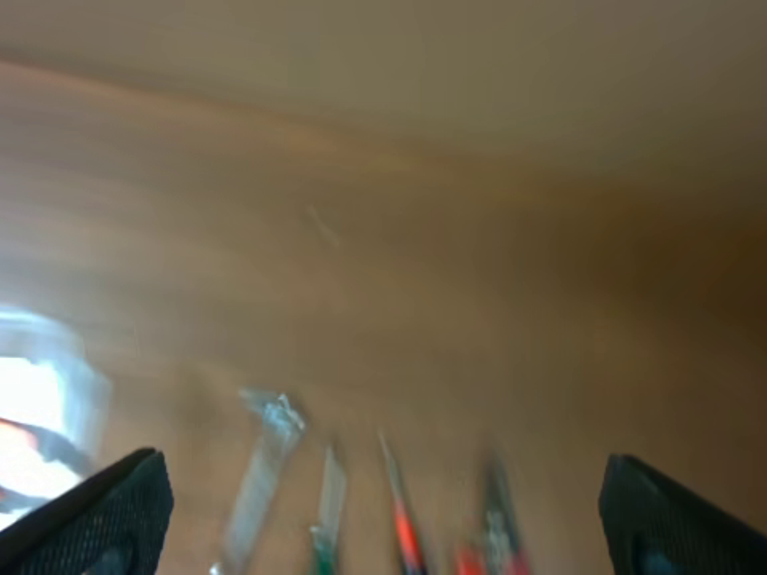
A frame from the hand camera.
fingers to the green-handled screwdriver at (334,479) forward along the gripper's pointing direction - 20.6 cm.
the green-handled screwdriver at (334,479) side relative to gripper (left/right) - Left.
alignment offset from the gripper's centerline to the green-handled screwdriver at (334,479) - Left by 3.7 cm; down by 20.8 cm.
